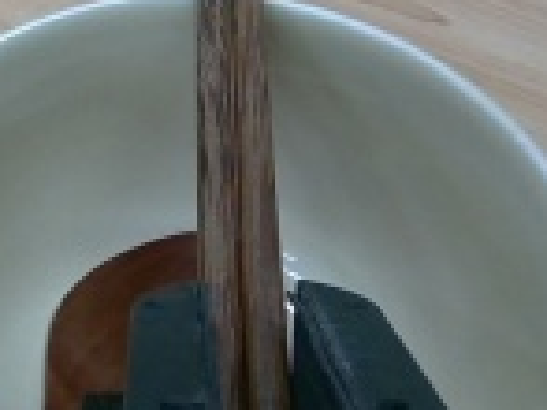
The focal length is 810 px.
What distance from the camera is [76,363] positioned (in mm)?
121

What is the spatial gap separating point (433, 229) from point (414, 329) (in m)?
0.022

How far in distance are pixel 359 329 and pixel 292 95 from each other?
74 mm

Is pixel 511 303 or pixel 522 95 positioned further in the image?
pixel 522 95

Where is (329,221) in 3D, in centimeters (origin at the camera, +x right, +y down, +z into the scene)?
(1.1, 0.4, 16.9)

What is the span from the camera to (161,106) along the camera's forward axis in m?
0.158

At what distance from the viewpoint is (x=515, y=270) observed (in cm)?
13.9

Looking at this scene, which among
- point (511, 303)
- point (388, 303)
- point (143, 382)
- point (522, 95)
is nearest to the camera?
point (143, 382)

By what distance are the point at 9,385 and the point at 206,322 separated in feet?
0.280

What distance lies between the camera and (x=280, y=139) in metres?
0.163

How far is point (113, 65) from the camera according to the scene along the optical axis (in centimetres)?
14.9

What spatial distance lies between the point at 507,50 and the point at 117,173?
13.1cm

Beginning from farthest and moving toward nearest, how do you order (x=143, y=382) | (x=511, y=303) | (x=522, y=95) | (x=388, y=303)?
(x=522, y=95) > (x=388, y=303) > (x=511, y=303) > (x=143, y=382)

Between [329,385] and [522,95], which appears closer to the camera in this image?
[329,385]

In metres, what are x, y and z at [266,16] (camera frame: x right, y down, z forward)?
(-0.002, -0.031, 0.138)

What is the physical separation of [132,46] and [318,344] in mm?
80

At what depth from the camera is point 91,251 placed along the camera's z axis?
167 millimetres

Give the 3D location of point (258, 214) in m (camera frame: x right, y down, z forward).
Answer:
(-0.002, 0.001, 0.106)

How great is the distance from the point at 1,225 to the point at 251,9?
0.202ft

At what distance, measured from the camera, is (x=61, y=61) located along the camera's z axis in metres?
0.144

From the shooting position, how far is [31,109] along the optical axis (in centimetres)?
14.5

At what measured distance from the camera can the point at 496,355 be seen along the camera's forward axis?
0.463ft

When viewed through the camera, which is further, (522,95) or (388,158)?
(522,95)
